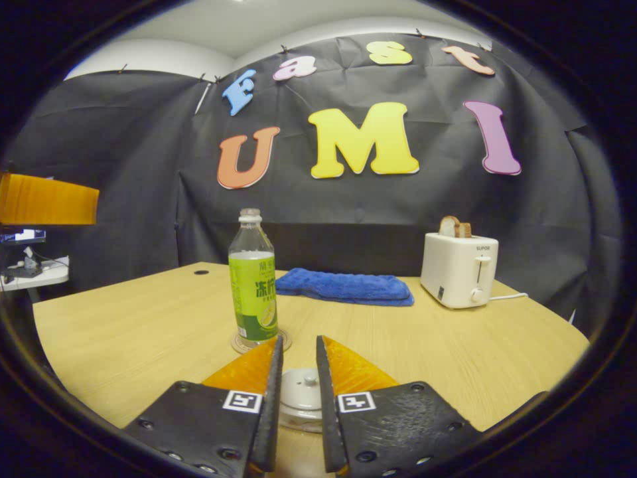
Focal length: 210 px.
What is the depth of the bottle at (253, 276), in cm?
28.0
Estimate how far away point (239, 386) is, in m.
0.069
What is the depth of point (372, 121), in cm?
60.8
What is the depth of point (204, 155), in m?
0.977
